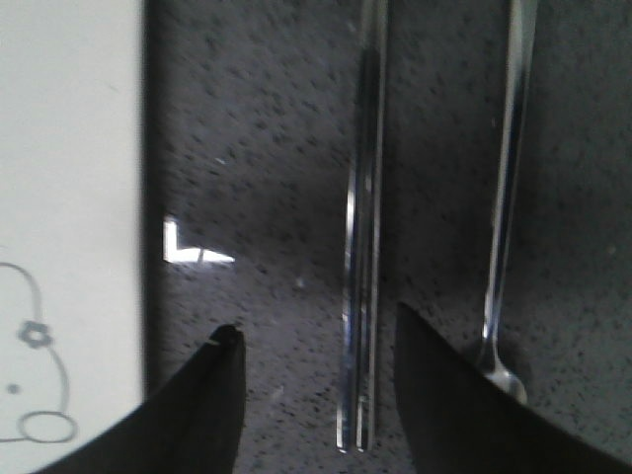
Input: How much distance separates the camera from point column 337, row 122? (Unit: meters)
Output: Point column 337, row 122 sits about 0.166 m away.
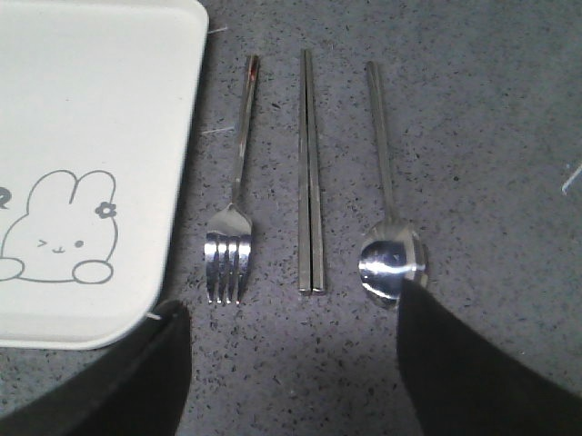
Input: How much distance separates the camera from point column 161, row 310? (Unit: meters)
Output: Point column 161, row 310 sits about 0.106 m away.
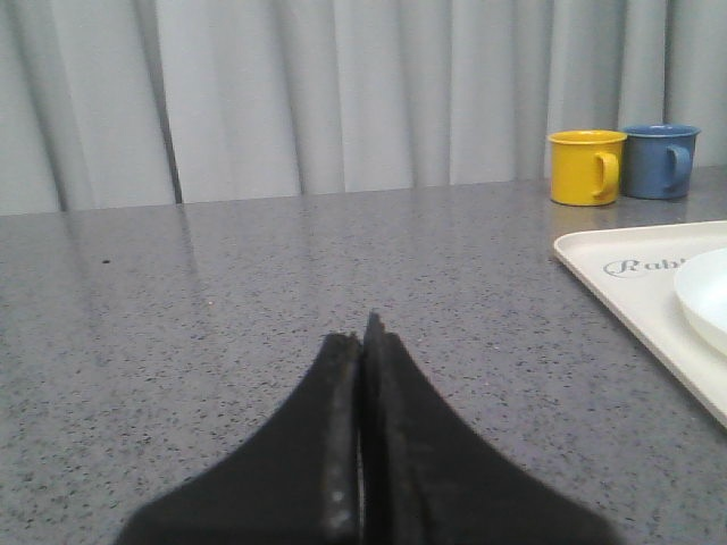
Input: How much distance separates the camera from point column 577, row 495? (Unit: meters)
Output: Point column 577, row 495 sits about 0.215 m away.
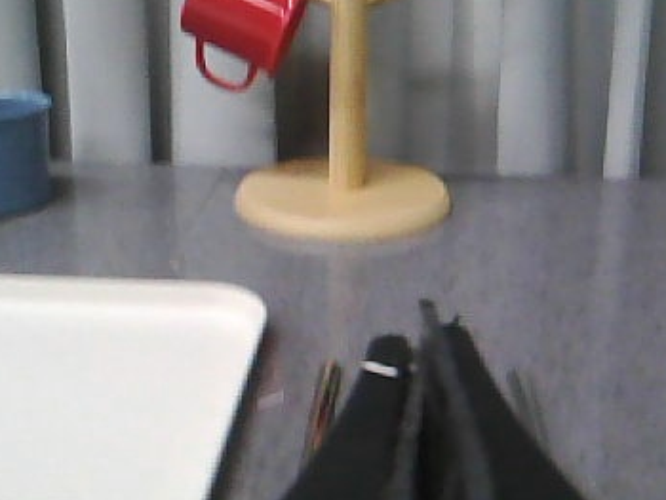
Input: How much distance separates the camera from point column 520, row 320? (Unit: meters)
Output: Point column 520, row 320 sits about 0.484 m away.
